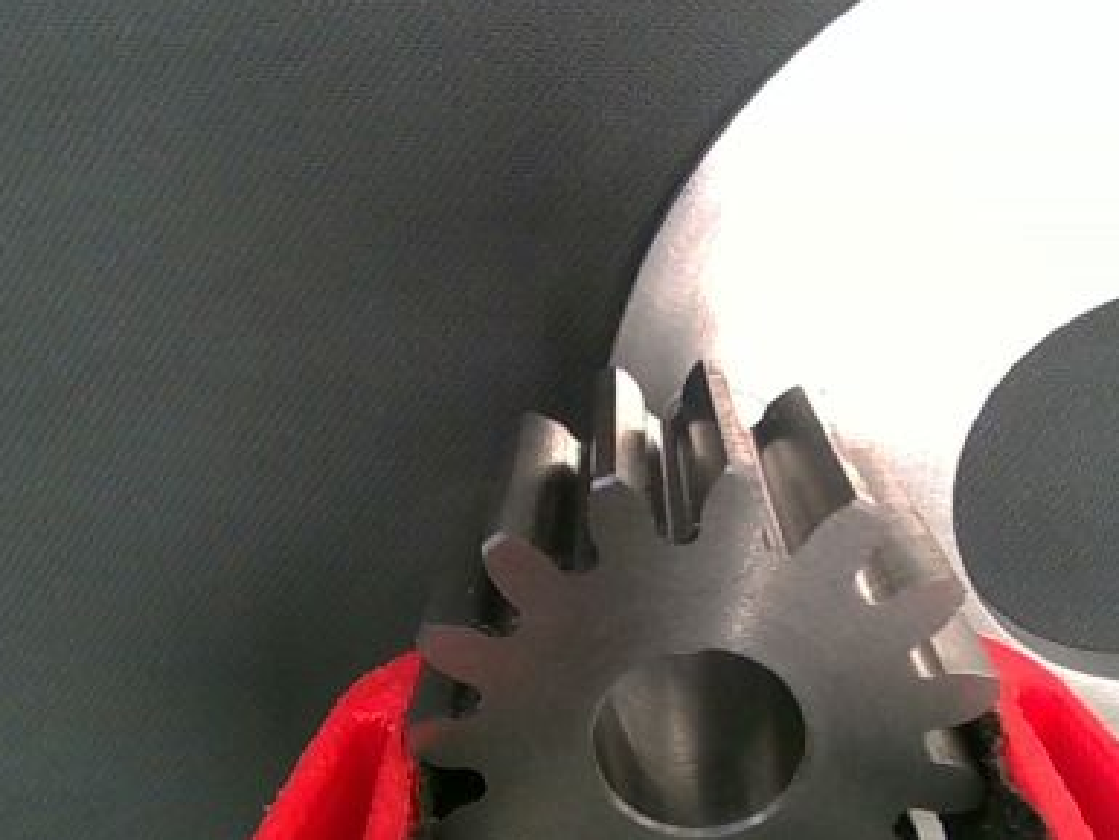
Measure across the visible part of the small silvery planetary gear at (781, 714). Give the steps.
True size: about 3.9 cm
Edge pixels: (482, 569), (968, 805)
Size in the image = sqrt((968 - 482)^2 + (805 - 569)^2) = 540 px
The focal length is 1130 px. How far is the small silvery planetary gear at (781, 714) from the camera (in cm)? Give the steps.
Depth = focal length * true size / size in the image = 1130 * 3.9 / 540 = 8.2 cm
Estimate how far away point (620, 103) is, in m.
0.130
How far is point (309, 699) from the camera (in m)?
0.155
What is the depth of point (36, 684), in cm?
15.7
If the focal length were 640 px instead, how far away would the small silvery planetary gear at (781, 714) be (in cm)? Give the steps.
Depth = focal length * true size / size in the image = 640 * 3.9 / 540 = 4.6 cm
